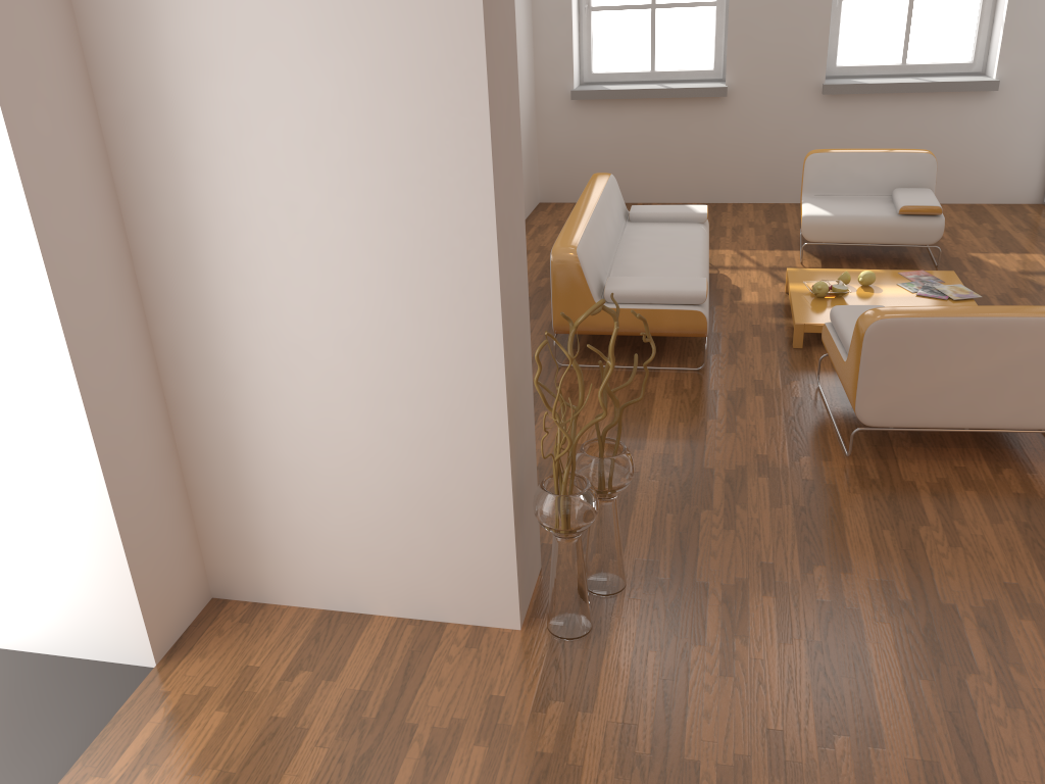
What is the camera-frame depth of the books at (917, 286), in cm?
537.6
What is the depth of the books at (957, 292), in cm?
523.4
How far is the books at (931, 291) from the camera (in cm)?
527.6
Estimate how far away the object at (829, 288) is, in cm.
532.5
